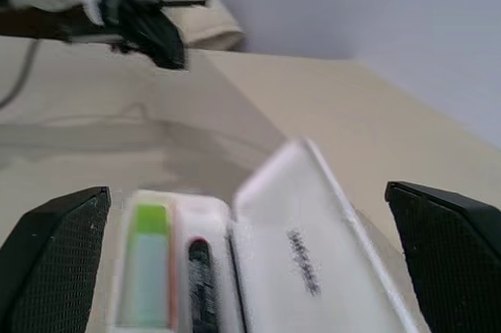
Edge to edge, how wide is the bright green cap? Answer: Approximately 25 mm.
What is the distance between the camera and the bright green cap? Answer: Approximately 307 mm.
